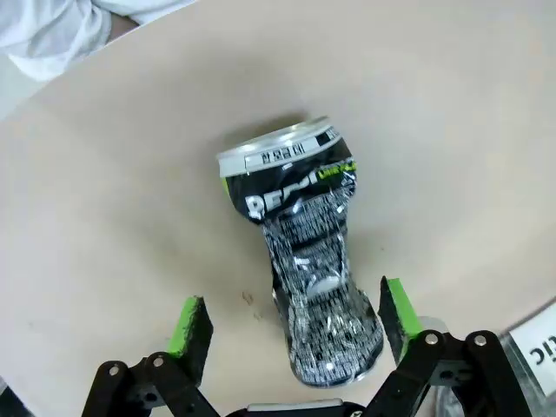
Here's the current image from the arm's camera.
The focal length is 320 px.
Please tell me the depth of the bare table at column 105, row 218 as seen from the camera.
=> It's about 17.0 cm away.
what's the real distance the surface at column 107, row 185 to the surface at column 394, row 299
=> Around 16.2 cm, point to point.
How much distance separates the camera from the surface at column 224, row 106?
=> Estimated at 15.7 cm.
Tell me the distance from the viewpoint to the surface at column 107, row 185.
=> Approximately 16.5 cm.
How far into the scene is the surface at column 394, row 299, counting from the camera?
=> 12.0 cm from the camera.
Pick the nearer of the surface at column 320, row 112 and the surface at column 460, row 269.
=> The surface at column 320, row 112.
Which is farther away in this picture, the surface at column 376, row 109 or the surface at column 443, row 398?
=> The surface at column 443, row 398, it's more distant.
